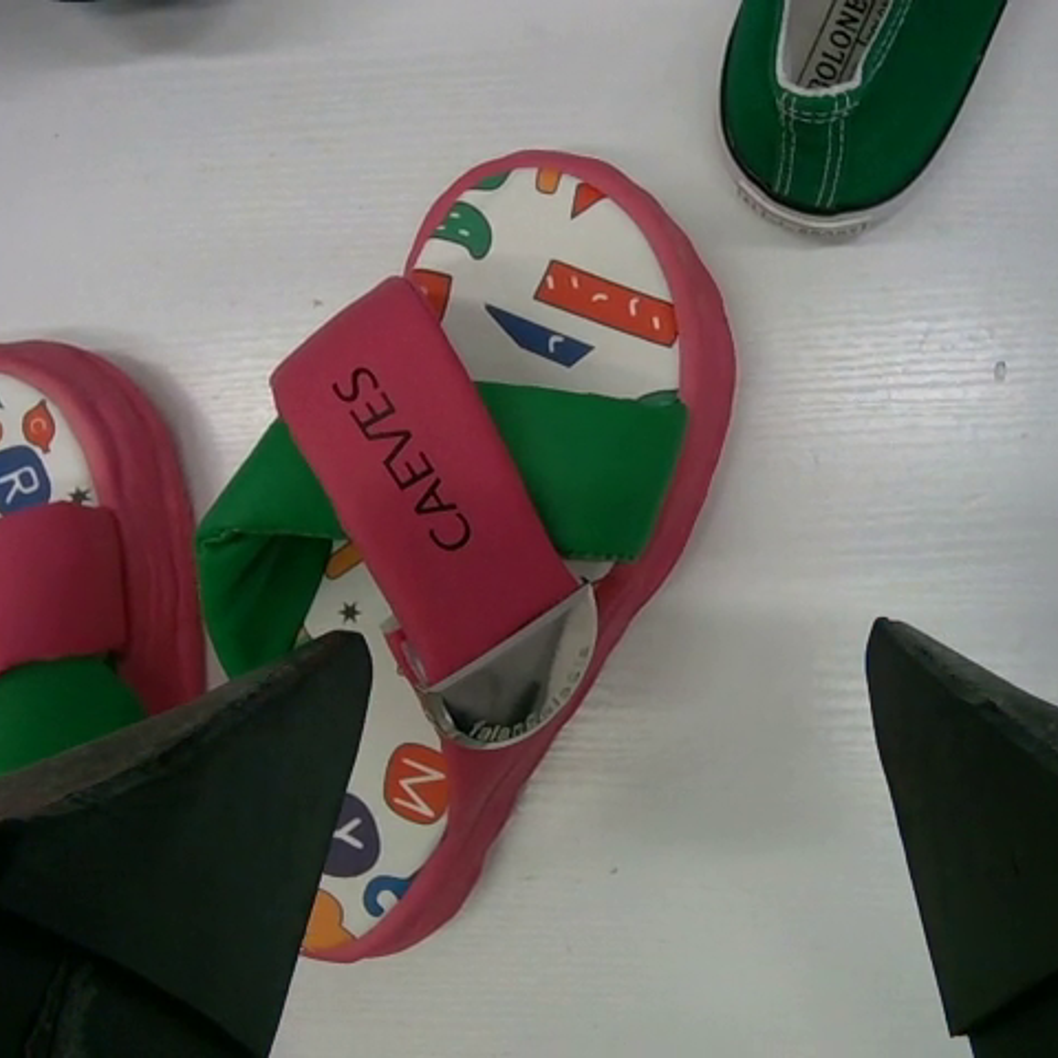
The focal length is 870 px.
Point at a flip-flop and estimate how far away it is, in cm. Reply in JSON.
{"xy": [505, 424], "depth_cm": 21.2}
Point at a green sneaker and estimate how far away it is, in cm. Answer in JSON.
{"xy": [840, 89], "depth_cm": 18.9}
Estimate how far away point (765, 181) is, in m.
0.237
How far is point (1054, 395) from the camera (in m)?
0.263
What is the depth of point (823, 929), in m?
0.283
